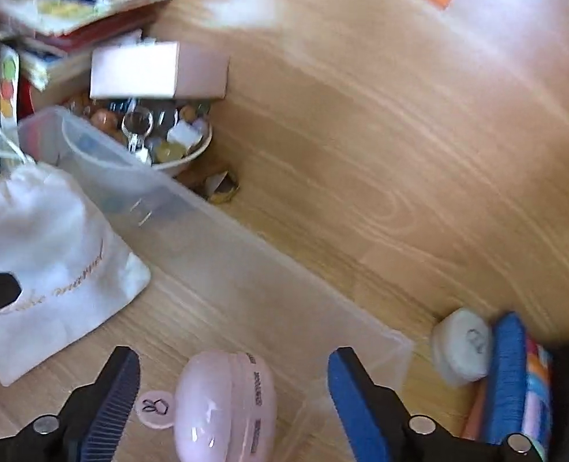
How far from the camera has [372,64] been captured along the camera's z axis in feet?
0.695

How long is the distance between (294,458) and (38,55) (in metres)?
0.301

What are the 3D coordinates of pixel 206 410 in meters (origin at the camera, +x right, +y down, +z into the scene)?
(-0.029, 0.069, 0.123)

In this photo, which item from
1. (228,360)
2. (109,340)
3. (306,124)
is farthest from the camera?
(306,124)

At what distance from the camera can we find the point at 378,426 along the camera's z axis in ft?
0.243

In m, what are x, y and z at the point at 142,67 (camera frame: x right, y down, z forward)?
(-0.082, -0.102, 0.189)

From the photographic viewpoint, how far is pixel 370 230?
11.21 inches

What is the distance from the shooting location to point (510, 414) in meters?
0.191

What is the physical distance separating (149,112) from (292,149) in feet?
0.359

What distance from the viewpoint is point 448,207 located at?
0.814 feet

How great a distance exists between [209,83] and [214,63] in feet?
0.050

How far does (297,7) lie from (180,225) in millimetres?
162

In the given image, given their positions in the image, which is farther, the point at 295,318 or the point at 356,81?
the point at 356,81

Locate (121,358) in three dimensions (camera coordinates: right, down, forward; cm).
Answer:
(-4.9, 3.8, 9.5)

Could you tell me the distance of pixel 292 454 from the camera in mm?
180

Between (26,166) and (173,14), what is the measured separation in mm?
171

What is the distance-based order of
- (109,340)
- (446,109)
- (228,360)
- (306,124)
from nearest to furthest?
(228,360)
(109,340)
(446,109)
(306,124)

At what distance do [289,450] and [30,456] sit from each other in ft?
0.542

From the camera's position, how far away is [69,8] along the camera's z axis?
0.157 m

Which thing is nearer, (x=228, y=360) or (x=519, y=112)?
(x=228, y=360)

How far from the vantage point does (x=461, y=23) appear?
172 mm

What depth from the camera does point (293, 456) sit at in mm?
180

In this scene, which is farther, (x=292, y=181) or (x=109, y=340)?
(x=292, y=181)
